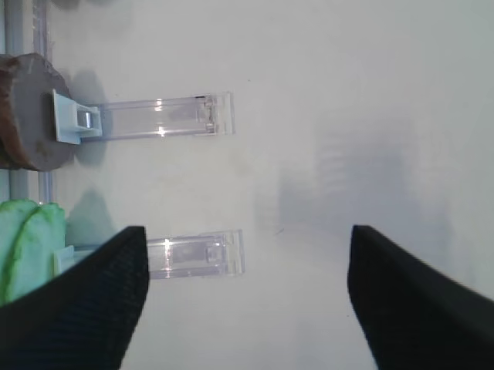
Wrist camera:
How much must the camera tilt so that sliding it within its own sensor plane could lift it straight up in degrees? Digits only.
87

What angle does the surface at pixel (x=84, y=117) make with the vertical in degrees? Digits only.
9

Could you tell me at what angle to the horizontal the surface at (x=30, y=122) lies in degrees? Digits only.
90

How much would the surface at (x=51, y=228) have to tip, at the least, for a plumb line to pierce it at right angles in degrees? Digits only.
85

